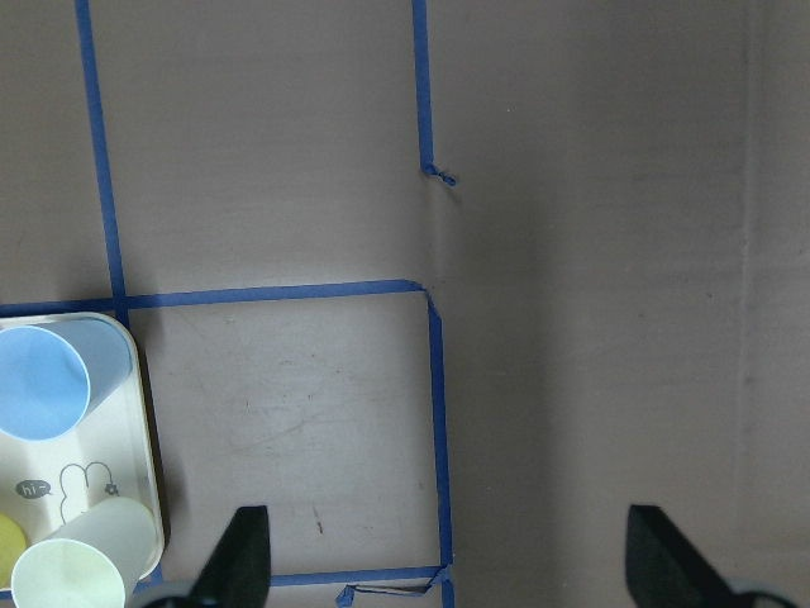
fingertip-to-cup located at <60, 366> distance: 0.399 m
